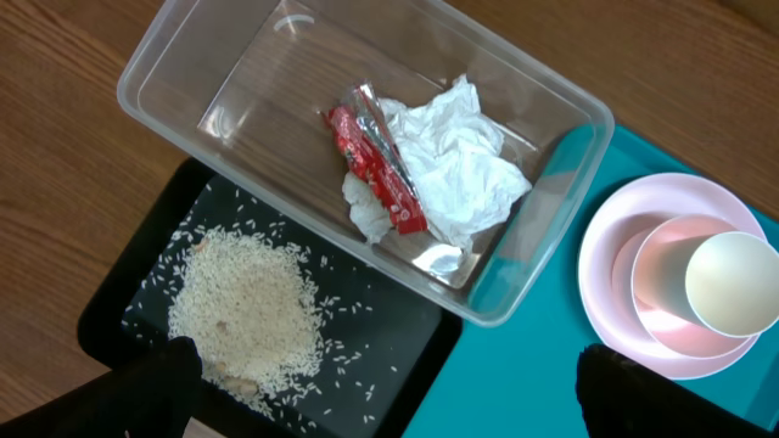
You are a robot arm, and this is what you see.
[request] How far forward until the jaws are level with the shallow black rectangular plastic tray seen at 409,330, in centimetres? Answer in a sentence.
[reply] Counting only the direction the gripper points, the shallow black rectangular plastic tray seen at 409,330 is ahead of the jaw tips by 21.0 centimetres.
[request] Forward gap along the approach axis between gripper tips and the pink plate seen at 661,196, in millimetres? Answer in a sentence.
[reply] In the gripper's forward direction, the gap from the tips to the pink plate seen at 661,196 measures 274 millimetres.
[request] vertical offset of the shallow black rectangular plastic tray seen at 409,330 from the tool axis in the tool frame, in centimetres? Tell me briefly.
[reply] It's 17.8 centimetres down in the gripper's frame.
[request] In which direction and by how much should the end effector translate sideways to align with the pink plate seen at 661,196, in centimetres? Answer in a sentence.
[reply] The horizontal offset in the image from the tool tip to the pink plate seen at 661,196 is 25.6 centimetres right.
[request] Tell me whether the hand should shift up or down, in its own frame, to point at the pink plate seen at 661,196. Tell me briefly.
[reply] Move down.
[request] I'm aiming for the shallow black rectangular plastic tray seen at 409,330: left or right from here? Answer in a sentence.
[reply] In the photo, the shallow black rectangular plastic tray seen at 409,330 is found to the right of the gripper.
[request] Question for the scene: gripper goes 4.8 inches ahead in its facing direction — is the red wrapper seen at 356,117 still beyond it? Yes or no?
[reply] yes
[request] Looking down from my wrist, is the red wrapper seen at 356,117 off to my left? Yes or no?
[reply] yes
